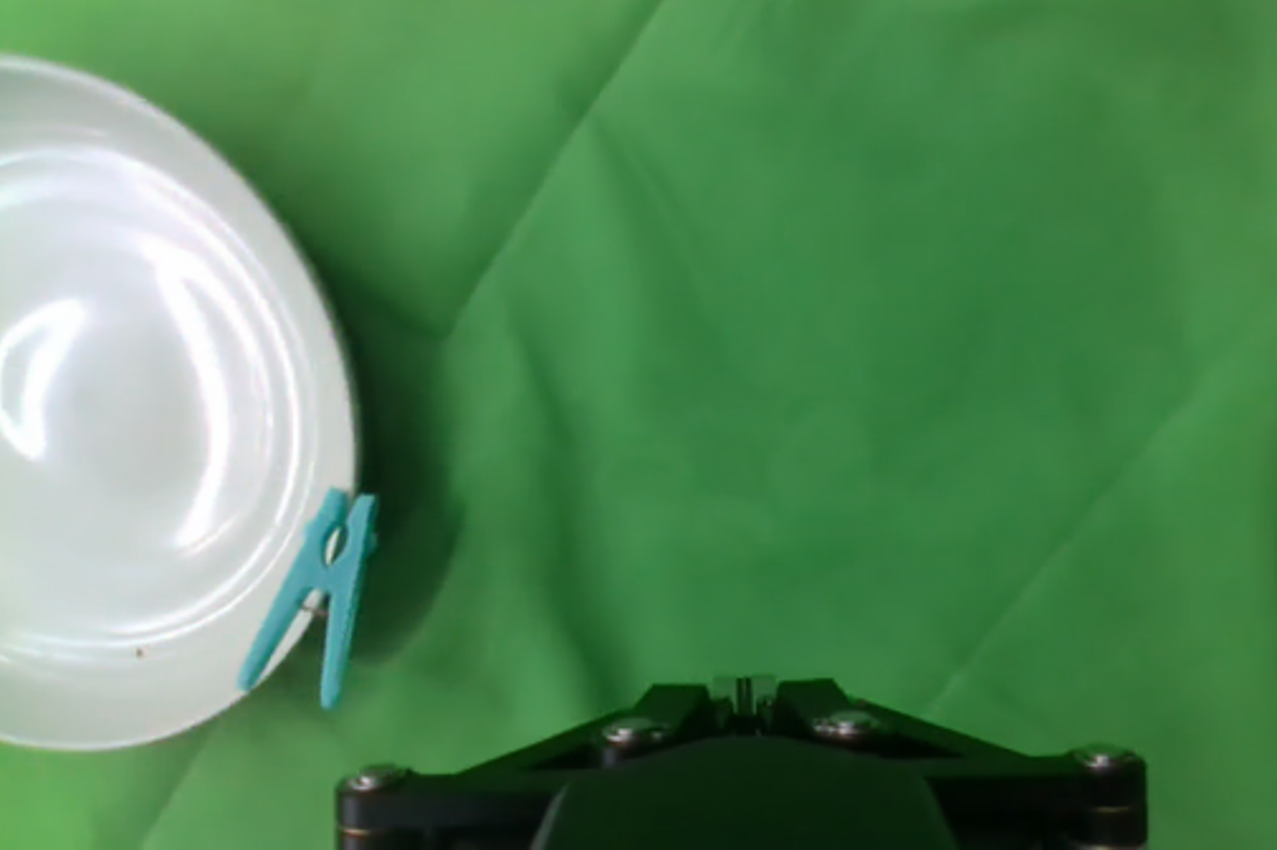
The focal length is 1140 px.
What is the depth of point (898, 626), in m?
0.335
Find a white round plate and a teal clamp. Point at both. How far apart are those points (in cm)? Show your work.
White round plate: pixel (150, 408), depth ≈ 34.4 cm
Teal clamp: pixel (329, 575), depth ≈ 30.8 cm
Difference across the image ≈ 8.0 cm
Depth difference = 34.4 − 30.8 = 3.6 cm
Total distance = √(difference across the image² + depth difference²) = √(8.0² + 3.6²) = 8.8 cm
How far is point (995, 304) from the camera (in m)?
0.314
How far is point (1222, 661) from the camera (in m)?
0.325
